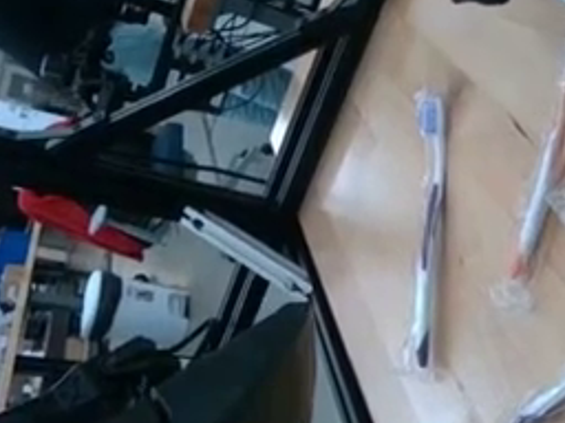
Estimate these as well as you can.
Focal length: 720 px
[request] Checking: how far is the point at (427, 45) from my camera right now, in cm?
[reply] approx. 53.6 cm
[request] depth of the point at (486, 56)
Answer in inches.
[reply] approx. 17.7 in
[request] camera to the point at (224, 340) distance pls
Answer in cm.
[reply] approx. 82.1 cm
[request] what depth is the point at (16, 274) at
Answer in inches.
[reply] approx. 199.5 in
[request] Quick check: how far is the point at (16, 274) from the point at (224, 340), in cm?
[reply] approx. 455.7 cm
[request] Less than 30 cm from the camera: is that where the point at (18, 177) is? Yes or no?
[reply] no
